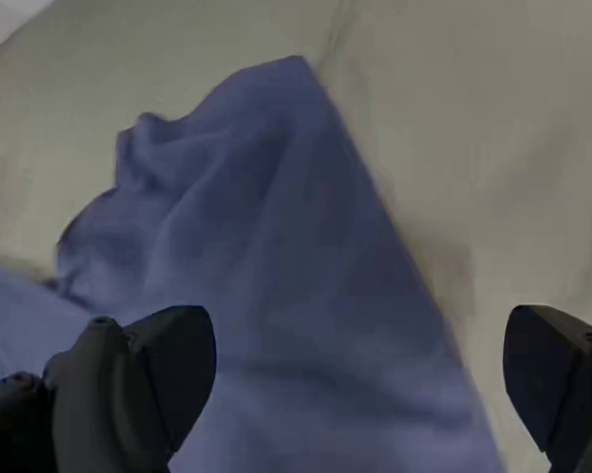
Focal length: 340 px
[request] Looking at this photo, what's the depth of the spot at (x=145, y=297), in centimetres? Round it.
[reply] 22 centimetres or so.
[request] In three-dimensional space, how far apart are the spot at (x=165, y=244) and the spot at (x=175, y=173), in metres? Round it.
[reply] Roughly 0.05 metres in a straight line.
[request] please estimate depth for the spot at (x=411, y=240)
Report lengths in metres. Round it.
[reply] The camera is 0.15 metres from the spot at (x=411, y=240).
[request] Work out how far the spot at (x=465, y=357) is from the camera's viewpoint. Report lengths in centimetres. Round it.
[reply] The spot at (x=465, y=357) sits about 13 centimetres away.
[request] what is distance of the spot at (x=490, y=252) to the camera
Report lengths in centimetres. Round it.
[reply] Somewhere near 14 centimetres.
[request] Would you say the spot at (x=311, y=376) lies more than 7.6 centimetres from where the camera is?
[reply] yes
